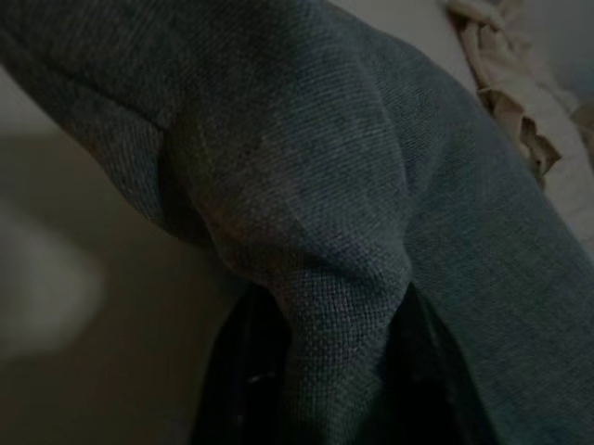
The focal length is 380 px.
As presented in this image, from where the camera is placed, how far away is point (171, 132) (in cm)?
7.0

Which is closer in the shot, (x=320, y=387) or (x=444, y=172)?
(x=320, y=387)

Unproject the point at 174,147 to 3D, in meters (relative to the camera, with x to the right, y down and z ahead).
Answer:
(-0.023, -0.013, 0.070)

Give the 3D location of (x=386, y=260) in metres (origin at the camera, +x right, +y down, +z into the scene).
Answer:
(0.015, 0.007, 0.069)

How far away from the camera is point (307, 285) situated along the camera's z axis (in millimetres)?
67

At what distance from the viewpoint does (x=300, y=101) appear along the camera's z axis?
2.57 inches

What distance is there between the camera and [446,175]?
0.115 m

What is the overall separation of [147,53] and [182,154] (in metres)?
0.018

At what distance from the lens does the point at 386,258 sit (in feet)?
0.228

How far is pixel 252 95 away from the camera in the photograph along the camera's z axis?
0.214ft

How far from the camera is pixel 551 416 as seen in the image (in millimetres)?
107

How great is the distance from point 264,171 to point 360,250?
2.1 centimetres

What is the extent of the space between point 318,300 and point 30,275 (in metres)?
0.126

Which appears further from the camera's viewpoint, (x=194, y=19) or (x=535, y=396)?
(x=535, y=396)

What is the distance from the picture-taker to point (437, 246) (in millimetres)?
111

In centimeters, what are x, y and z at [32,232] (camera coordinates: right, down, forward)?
(-10.3, 0.5, 14.5)

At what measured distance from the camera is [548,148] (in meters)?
0.592

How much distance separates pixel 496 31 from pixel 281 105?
0.784 metres

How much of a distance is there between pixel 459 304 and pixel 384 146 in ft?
0.192

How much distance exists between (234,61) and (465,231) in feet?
0.271

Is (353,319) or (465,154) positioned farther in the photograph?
(465,154)
